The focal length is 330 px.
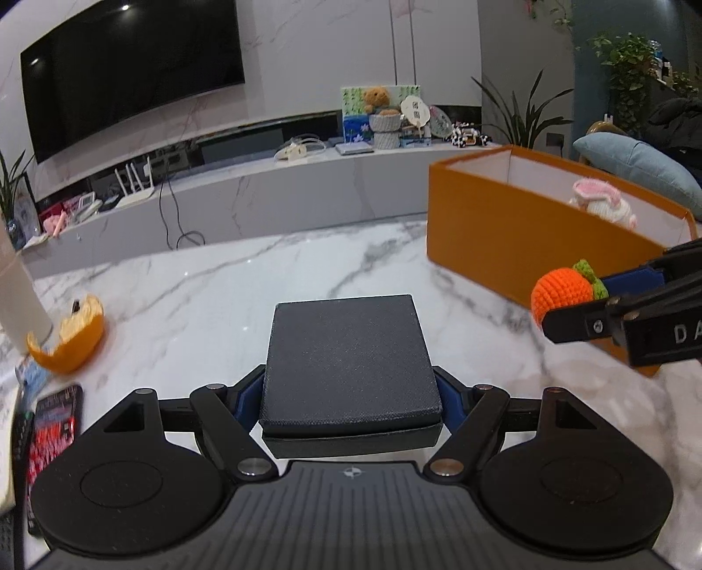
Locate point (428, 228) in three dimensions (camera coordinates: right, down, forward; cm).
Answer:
(8.8, -7.5, 36.4)

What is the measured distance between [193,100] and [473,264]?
1506 millimetres

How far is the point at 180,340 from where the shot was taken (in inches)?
12.54

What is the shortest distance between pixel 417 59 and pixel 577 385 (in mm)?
1635

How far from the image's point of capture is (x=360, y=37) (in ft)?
3.889

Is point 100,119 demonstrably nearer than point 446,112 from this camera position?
Yes

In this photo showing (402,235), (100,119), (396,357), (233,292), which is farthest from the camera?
(100,119)

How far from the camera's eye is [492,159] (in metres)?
0.407

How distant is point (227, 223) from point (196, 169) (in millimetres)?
372

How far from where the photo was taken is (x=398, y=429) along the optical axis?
0.113 meters

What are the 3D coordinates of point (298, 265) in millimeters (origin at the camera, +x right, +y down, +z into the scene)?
(-69, -37, 416)

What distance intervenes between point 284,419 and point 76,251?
1.746 metres

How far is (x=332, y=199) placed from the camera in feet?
4.552

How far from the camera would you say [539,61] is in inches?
52.11

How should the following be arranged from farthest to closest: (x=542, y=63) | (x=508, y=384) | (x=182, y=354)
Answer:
1. (x=542, y=63)
2. (x=182, y=354)
3. (x=508, y=384)

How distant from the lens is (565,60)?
1.318 meters

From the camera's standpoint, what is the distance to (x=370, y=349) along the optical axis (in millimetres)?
134

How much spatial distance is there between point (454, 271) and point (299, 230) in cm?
116.5

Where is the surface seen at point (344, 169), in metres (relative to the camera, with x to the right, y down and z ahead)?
(-0.034, -0.528, 1.318)

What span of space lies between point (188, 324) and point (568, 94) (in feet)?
7.674

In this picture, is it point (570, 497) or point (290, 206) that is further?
point (290, 206)

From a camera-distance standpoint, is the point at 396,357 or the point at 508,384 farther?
the point at 508,384

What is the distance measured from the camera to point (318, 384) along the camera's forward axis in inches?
4.83
